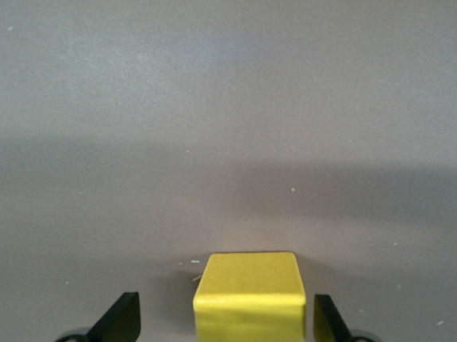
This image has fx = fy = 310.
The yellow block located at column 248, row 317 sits 3.1cm from the gripper's fingertips.
